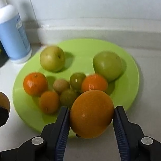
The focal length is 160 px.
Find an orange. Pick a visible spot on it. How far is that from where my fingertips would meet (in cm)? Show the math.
Where the fingertips would meet: at (92, 111), depth ≈ 12.9 cm
Orange: at (91, 114), depth ≈ 10.6 cm
Forward = object depth - fingertip depth = 10.6 - 12.9 = -2.3 cm
Right of the fingertips ≈ -0.1 cm
Down from the fingertips ≈ -0.5 cm
Distance = sqrt(forward^2 + right^2 + down^2) = sqrt((-2.3)^2 + (-0.1)^2 + (-0.5)^2) = 2.4 cm
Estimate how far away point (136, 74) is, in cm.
25.3
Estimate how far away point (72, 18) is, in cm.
34.2
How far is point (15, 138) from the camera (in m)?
0.21
